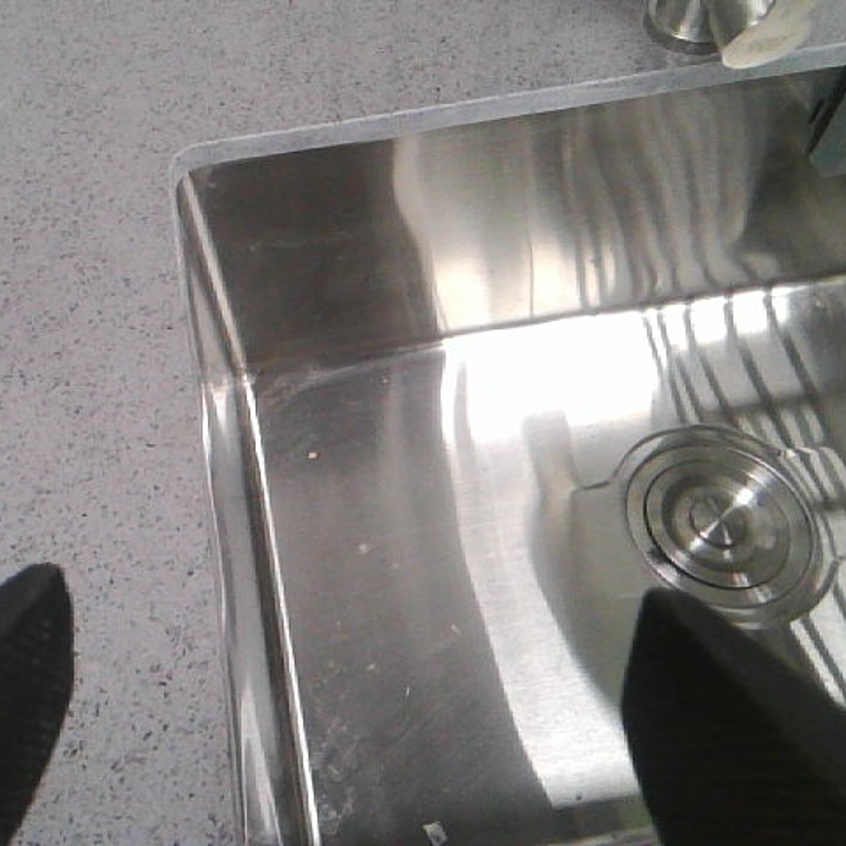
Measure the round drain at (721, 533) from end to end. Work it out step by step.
Physical span ~ 11.8 cm
Edges: (708, 427), (732, 610)
Span in pixels = sqrt((732 - 708)**2 + (610 - 427)**2) = 185 px
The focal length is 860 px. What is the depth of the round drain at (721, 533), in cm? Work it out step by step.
Depth = focal length * physical span / span in pixels = 860 * 11.8 / 185 = 54.9 cm
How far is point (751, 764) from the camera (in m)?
0.084
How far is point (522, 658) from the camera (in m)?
0.483
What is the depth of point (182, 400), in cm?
36.0
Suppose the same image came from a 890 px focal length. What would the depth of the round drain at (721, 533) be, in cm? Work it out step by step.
Depth = focal length * physical span / span in pixels = 890 * 11.8 / 185 = 56.8 cm
